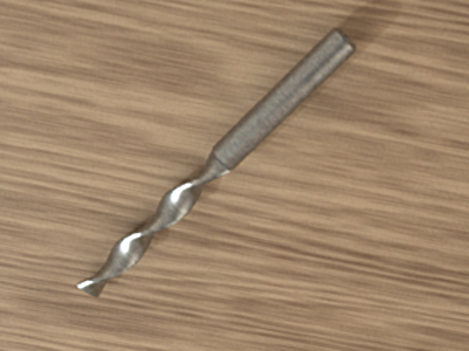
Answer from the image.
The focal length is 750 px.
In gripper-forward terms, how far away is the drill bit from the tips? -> 7.5 cm
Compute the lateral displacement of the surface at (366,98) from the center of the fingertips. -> 3.3 cm right
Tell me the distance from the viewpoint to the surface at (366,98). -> 18.5 cm
